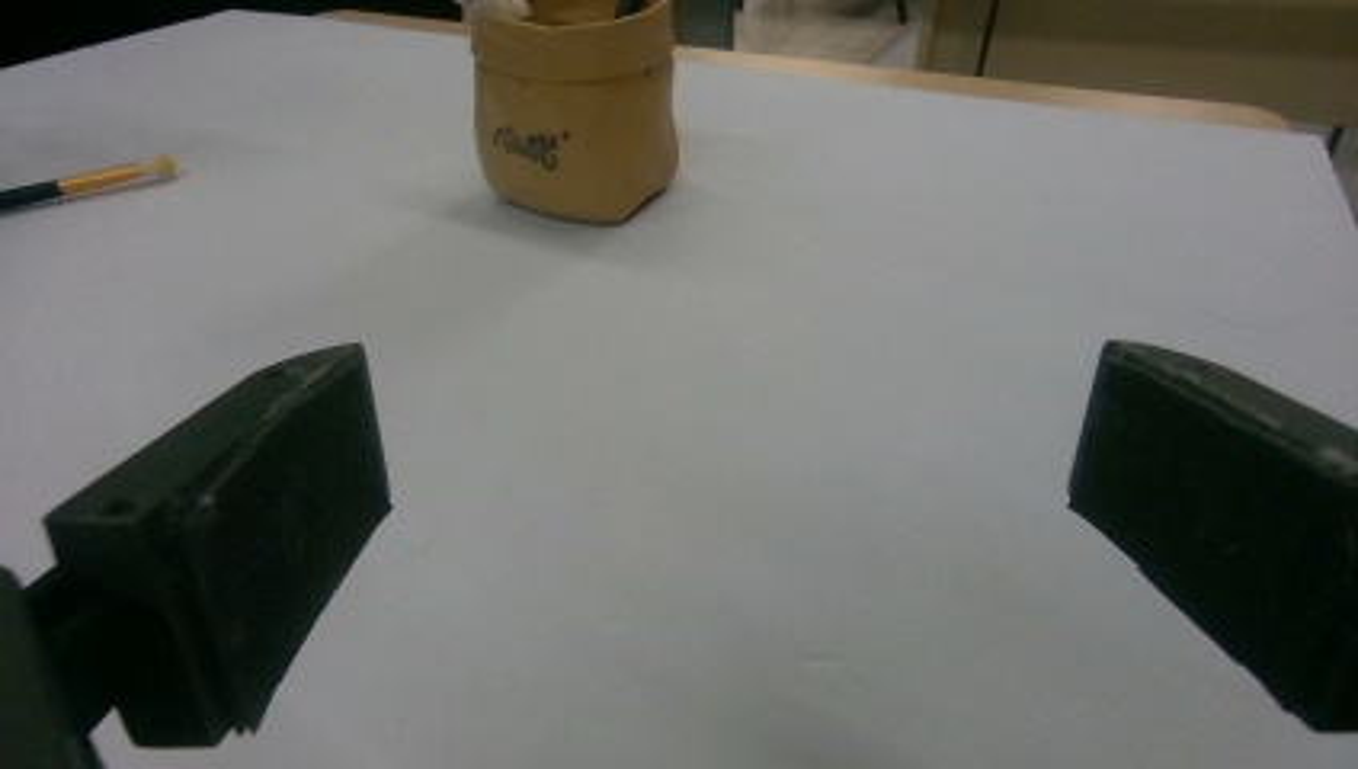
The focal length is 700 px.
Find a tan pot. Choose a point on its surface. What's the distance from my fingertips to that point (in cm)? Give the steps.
Where the fingertips would meet: pixel (732, 437), depth: about 11.2 cm
Tan pot: pixel (578, 142), depth: about 26.4 cm
Forward = object depth - fingertip depth = 26.4 - 11.2 = 15.2 cm
Right of the fingertips: about -4.6 cm
Down from the fingertips: about -10.1 cm
Total distance = sqrt(forward^2 + right^2 + down^2) = sqrt(15.2^2 + (-4.6)^2 + (-10.1)^2) = 18.8 cm
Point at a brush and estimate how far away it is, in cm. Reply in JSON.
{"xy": [88, 184], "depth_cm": 33.5}
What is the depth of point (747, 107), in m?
0.386
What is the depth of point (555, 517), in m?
0.173
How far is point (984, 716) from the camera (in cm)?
13.0
